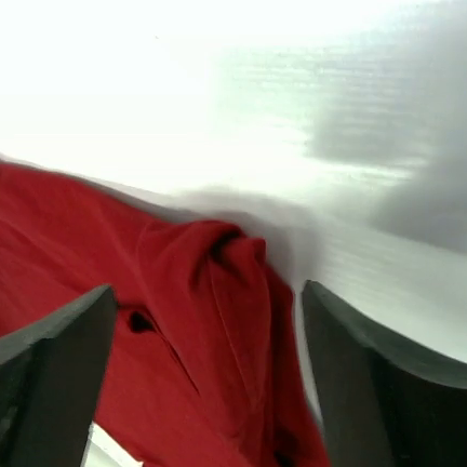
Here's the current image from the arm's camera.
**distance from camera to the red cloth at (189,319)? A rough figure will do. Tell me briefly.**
Roughly 8 inches.

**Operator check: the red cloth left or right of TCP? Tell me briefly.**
For the red cloth, it's left.

